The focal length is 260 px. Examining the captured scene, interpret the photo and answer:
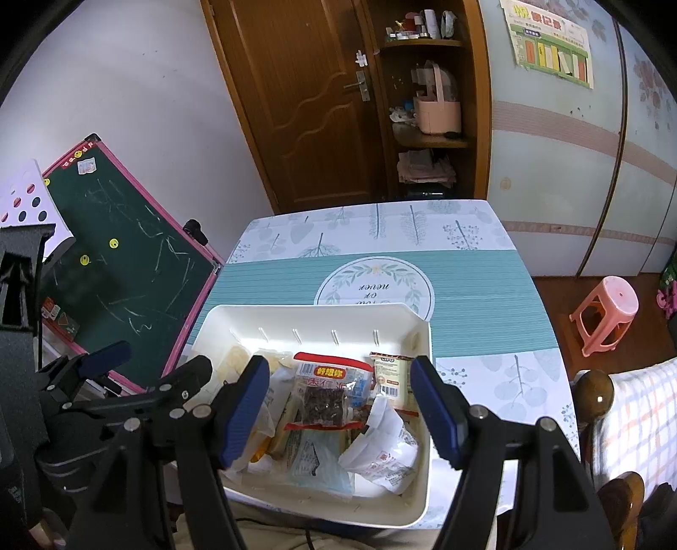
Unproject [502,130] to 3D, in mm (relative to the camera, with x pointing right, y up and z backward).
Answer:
(590, 582, -662)

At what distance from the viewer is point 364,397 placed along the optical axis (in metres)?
0.271

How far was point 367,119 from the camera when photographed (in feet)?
4.143

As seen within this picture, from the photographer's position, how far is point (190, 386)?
4.74 inches

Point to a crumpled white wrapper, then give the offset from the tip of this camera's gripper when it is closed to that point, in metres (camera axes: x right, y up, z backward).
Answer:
[381,448], offset (0.036, -0.105, -0.071)

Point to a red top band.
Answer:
[310,357]

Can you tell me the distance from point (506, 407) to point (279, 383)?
0.292 m

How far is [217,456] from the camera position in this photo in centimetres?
5.9

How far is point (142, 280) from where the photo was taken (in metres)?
0.578

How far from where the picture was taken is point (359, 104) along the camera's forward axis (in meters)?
1.197

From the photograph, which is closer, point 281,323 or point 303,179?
point 281,323

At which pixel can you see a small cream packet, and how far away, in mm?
[391, 376], 303 mm

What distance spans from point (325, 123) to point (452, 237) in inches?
49.34

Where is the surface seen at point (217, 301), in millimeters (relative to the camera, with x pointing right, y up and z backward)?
(-260, -20, -511)

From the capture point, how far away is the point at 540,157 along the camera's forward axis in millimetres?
686

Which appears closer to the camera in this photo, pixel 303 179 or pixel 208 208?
pixel 208 208

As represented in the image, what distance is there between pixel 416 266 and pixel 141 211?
0.782 metres

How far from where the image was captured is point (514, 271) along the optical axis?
0.403 metres

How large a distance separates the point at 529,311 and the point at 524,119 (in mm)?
791

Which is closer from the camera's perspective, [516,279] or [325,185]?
[516,279]
